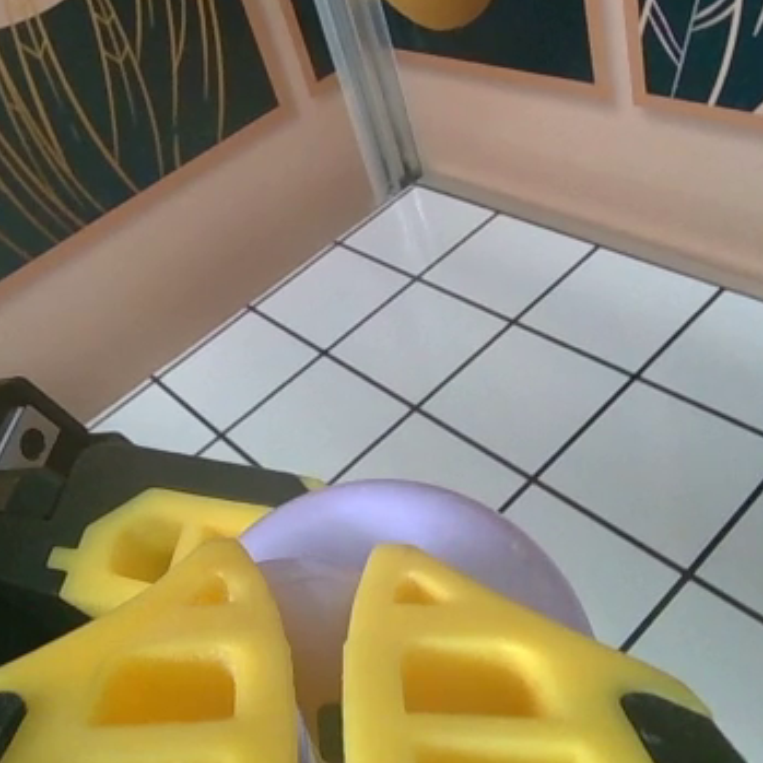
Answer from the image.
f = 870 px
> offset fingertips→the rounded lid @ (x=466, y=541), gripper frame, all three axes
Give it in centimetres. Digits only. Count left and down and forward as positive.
-1.7, -0.2, +0.8
